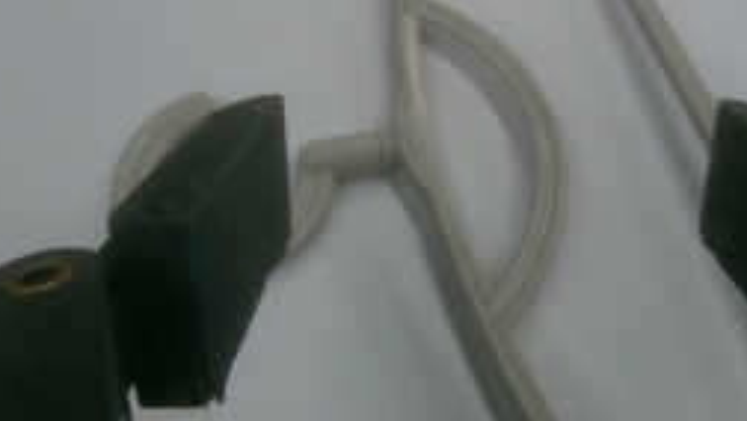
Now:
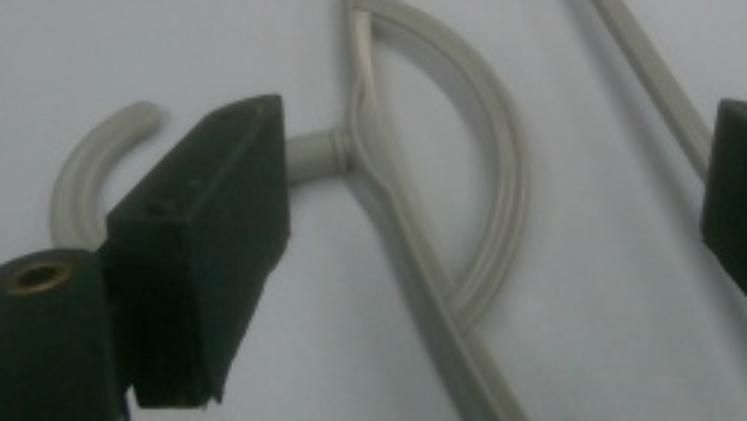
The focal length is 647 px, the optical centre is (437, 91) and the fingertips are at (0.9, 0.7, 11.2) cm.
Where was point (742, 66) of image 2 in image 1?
out of view
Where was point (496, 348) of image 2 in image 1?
[529, 352]
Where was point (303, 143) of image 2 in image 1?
[350, 143]
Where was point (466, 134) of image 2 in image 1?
[507, 141]
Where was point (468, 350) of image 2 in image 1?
[503, 353]
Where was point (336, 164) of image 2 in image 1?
[382, 164]
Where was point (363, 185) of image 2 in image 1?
[406, 186]
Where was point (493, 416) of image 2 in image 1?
[524, 417]
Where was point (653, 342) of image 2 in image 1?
[676, 349]
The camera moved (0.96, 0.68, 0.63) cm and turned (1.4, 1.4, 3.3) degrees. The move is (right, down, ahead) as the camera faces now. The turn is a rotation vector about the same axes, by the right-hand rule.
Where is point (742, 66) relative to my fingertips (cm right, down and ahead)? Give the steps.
Same point in image 1: out of view, so can't triangulate
Estimated depth ≈ 24.0 cm
Right of the camera = (x - centre x) · depth / focal length = (742 - 437) · 24.0 / 647 = 11.3 cm
Down from the camera = (y - centre y) · depth / focal length = (66 - 91) · 24.0 / 647 = -0.9 cm
Offset = (right, down, depth) - fingertips = (11.3, -0.9, 24.0) - (0.9, 0.7, 11.2) = (10.4, -1.6, 12.8) cm
Would closing now pinch that exact spot? no
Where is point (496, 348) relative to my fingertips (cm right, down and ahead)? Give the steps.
Same point in image 1: (529, 352)
Lens distortion: small
Without the rotation = (529, 352) rotated by (-1.4, -1.4, -3.3) degrees = (529, 364)
Shift in x = 529 - 496 = 33 px
Pixels from centre = 529 - 437 = 92 px
Depth = (focal length · move right - pixels from centre · move ahead) / shift = (647 · 0.96 - 92 · 0.63) / 33 = (621.12 - 57.96) / 33 = 563.16 / 33 = 17.1 cm
Right of the camera = (x - centre x) · depth / focal length = (496 - 437) · 17.1 / 647 = 1.6 cm
Down from the camera = (y - centre y) · depth / focal length = (348 - 91) · 17.1 / 647 = 6.8 cm
Offset = (right, down, depth) - fingertips = (1.6, 6.8, 17.1) - (0.9, 0.7, 11.2) = (0.7, 6.1, 5.9) cm
Would closing now pinch that exact spot? no
